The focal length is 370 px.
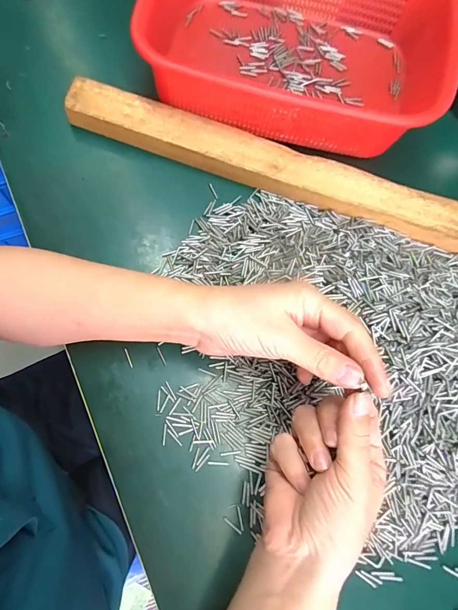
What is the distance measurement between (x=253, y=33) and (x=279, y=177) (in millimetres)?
182

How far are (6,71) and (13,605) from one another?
1.571ft

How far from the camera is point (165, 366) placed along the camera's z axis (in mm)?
315

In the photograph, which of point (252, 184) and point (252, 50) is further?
point (252, 50)

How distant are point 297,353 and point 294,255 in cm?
13.0

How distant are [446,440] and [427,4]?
408 millimetres

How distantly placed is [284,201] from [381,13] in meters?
0.242

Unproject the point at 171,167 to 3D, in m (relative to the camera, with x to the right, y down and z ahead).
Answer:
(-0.061, -0.137, 0.375)

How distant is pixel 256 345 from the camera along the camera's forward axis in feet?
0.770

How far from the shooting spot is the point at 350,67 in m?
0.423

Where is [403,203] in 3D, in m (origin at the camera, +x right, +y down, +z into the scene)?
(0.157, -0.091, 0.364)

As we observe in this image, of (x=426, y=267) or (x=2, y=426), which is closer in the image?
(x=2, y=426)

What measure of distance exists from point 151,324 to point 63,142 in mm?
247

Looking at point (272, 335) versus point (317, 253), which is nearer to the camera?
point (272, 335)

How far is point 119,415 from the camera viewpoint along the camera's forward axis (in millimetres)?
300

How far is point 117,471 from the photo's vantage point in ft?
0.939

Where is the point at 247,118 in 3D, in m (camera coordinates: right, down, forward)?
(0.015, -0.180, 0.373)

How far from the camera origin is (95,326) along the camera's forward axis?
0.273m

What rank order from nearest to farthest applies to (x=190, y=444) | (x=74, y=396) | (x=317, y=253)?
(x=190, y=444) → (x=317, y=253) → (x=74, y=396)

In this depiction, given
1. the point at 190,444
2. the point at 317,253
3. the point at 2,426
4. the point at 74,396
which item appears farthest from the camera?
the point at 74,396

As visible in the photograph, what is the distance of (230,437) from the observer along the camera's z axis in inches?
11.94

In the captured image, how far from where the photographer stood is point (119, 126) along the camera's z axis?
1.176 ft

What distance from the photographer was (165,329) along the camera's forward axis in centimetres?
25.8
